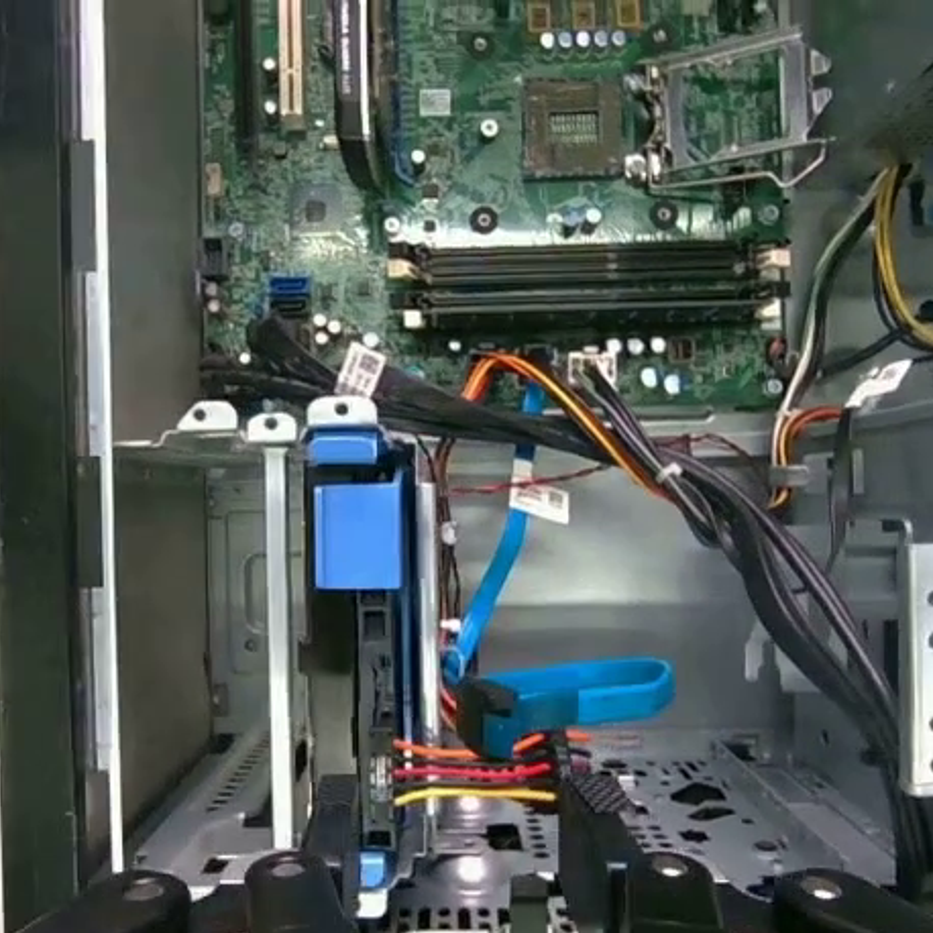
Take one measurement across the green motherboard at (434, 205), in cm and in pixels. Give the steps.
Physical size ≈ 24.4 cm
Endpoints: (204, 205), (785, 205)
Apparent size = 785 - 204 = 581 px
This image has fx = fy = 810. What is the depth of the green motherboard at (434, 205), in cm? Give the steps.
Depth = focal length × physical size / apparent size = 810 × 24.4 / 581 = 34.0 cm
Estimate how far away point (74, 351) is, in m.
0.19
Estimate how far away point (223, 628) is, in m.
0.36
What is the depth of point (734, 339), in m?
0.34
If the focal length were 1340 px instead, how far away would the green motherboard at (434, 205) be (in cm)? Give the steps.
Depth = focal length × physical size / apparent size = 1340 × 24.4 / 581 = 56.3 cm
